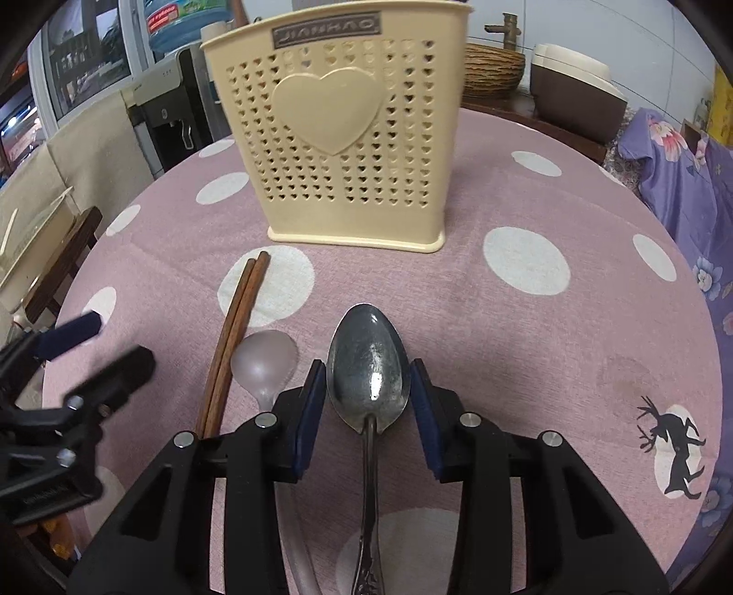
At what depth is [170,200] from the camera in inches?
11.34

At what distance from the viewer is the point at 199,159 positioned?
369 mm

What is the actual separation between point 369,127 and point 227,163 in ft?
1.00

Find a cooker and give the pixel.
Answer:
[577, 87]

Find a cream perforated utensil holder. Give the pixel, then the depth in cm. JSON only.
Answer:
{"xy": [339, 137], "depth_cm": 13.3}

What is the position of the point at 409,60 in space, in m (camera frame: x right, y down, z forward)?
(0.019, -0.106, 0.093)

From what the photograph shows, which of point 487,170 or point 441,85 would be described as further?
point 487,170

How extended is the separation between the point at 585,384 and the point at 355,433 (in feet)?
0.42

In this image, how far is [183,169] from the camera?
1.167ft

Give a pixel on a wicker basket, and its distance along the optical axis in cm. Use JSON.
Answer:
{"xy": [493, 69], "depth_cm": 43.1}

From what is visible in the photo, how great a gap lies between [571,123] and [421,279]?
0.56m

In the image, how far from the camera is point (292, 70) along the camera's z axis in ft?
0.34

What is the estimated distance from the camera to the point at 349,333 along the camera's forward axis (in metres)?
0.12

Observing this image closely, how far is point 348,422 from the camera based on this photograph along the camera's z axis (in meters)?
0.11

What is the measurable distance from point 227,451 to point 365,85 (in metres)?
0.16

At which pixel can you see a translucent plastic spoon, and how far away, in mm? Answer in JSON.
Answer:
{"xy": [266, 357], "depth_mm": 146}

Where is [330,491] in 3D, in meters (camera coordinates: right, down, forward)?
(-0.016, 0.086, 0.102)

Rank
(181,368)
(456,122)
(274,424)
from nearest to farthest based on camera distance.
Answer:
(274,424) → (456,122) → (181,368)

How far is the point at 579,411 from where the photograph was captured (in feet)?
0.36

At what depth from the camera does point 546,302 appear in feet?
0.51

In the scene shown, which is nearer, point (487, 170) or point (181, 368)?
point (181, 368)

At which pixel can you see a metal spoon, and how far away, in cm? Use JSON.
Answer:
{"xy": [367, 357], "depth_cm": 11.6}
